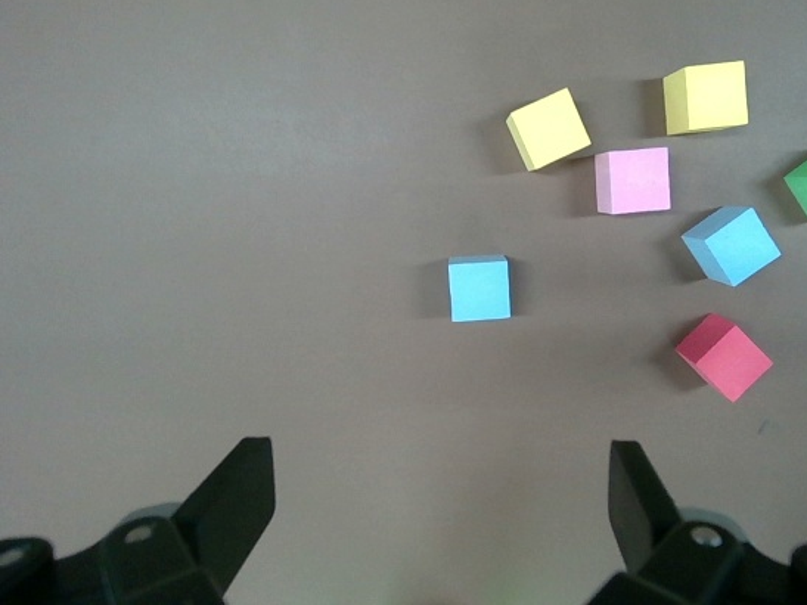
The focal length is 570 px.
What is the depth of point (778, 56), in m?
0.624
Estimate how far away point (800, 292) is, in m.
0.656
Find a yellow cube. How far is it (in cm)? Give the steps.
Location: (705, 95)
Opposite edges: (702, 66), (709, 130)
Apparent span = sqrt((709 - 702)^2 + (130 - 66)^2) = 64 px
Physical span: about 6.4 cm
Distance = focal length * physical span / apparent span = 570 * 6.4 / 64 = 57.0 cm
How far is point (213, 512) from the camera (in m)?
0.116
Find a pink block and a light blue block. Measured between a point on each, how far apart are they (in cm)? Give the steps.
Pink block: at (716, 347), depth: about 59.6 cm
Light blue block: at (732, 244), depth: about 58.3 cm
Gap in the image plane: about 10.8 cm
Depth gap = 59.6 - 58.3 = 1.3 cm
Distance = sqrt(gap in the image plane^2 + depth gap^2) = sqrt(10.8^2 + 1.3^2) = 10.9 cm
